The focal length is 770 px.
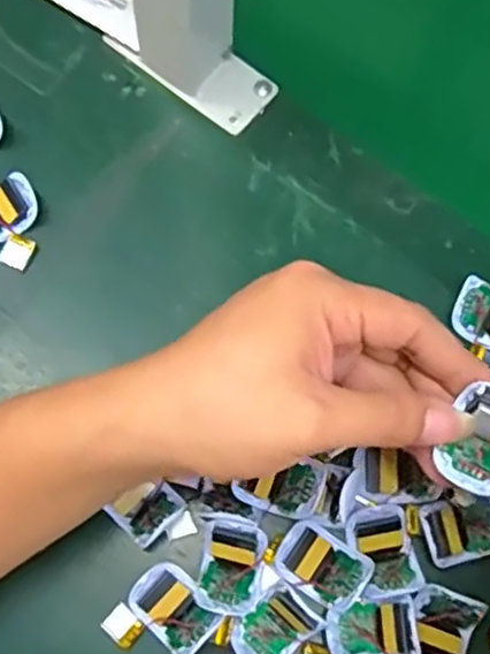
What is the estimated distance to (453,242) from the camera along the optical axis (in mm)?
415

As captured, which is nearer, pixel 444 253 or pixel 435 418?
pixel 435 418

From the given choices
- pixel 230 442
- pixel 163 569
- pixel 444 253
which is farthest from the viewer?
pixel 444 253

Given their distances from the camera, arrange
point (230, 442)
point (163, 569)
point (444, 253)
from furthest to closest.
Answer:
point (444, 253), point (163, 569), point (230, 442)

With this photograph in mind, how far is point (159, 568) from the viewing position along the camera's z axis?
0.354 metres

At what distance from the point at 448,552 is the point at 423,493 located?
2.9 centimetres

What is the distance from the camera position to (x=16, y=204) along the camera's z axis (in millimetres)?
409

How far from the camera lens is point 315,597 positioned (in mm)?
354

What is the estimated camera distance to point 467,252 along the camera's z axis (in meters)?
0.414

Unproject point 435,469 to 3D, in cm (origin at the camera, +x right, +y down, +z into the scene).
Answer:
(7.5, 5.7, 30.2)

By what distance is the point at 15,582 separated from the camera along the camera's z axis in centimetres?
36.2

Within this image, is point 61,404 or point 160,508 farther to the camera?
point 160,508

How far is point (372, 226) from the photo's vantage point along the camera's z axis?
418mm

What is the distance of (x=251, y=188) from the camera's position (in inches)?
16.80

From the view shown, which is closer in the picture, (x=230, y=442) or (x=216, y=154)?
(x=230, y=442)

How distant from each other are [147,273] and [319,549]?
6.66 inches

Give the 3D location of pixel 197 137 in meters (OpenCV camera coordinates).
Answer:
(-0.027, -0.102, 0.435)

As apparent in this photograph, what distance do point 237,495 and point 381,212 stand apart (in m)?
0.172

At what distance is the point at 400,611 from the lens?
1.109ft

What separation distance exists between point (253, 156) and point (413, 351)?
17.7 cm

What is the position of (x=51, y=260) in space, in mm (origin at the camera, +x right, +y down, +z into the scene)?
(-104, -34, 412)

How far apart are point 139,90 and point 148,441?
0.792 ft

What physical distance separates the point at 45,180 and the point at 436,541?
276 mm
